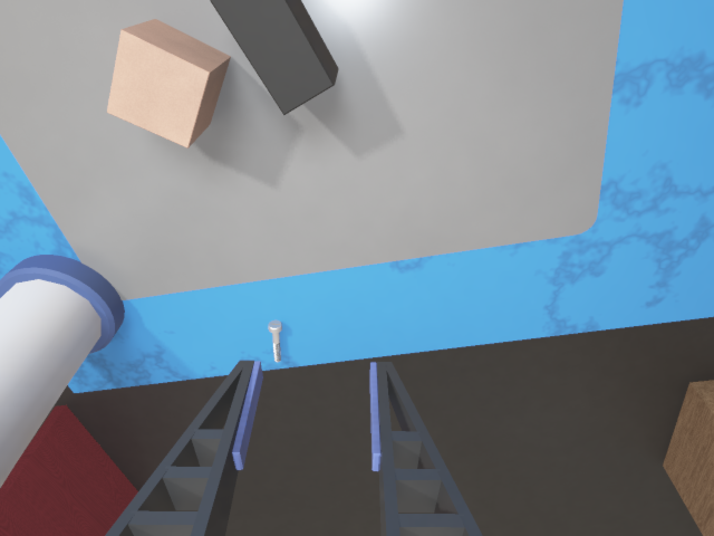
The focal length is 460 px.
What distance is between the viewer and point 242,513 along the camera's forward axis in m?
2.397

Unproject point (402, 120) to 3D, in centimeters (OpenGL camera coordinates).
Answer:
(2.8, 9.3, -28.7)

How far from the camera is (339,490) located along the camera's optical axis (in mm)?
2257

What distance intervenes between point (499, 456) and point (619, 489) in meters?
0.673

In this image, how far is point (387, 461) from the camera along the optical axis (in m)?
0.099

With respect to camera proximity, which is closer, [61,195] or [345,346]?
[61,195]

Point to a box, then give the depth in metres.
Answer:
(281,48), 0.227 metres

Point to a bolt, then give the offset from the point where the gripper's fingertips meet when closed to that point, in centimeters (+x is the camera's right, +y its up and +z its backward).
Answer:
(276,337), offset (-5.7, -3.0, -25.6)

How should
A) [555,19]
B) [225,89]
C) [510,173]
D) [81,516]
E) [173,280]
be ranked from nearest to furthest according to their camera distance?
[555,19]
[225,89]
[510,173]
[173,280]
[81,516]

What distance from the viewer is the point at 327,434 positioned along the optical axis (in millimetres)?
2005

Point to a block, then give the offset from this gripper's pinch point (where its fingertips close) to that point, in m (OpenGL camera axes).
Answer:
(166, 82), offset (-0.086, 0.124, -0.106)

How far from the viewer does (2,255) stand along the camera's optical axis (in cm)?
35.3

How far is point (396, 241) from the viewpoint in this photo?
338mm

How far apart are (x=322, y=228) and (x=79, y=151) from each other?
16.9 cm

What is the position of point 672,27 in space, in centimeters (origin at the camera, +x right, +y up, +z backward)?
(17.7, 13.5, -25.6)

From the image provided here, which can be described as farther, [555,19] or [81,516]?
[81,516]

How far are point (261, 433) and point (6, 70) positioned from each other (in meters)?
1.941

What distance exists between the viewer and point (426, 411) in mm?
1902

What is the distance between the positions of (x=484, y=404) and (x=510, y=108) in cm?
177.2

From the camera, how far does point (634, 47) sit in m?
0.262
